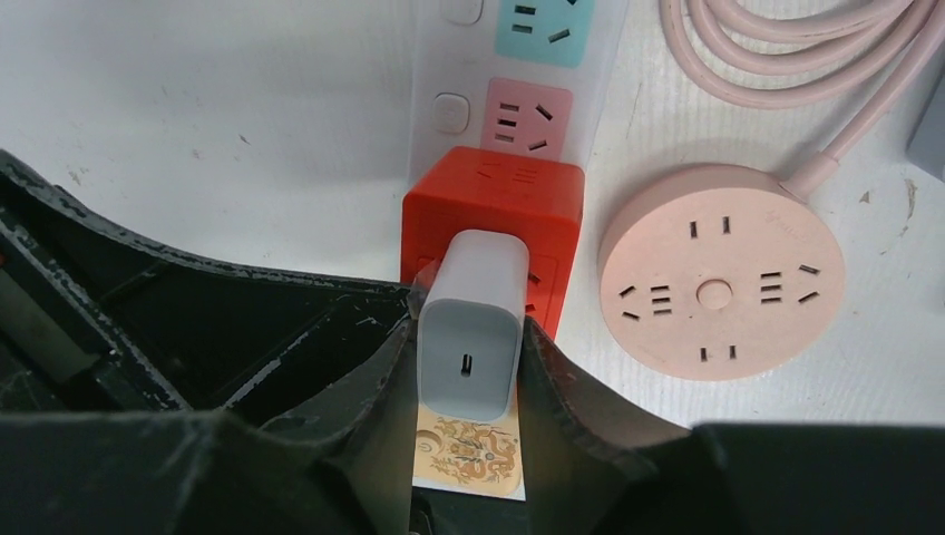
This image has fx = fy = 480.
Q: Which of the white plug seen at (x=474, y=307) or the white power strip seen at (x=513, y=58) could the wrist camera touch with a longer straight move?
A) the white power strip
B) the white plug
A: A
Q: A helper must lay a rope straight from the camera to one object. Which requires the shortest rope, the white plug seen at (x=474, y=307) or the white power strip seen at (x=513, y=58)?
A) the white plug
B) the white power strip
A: A
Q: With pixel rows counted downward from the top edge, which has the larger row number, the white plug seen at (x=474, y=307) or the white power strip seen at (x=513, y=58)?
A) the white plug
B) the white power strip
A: A
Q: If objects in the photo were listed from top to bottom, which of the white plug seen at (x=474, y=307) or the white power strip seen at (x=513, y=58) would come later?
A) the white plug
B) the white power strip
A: A
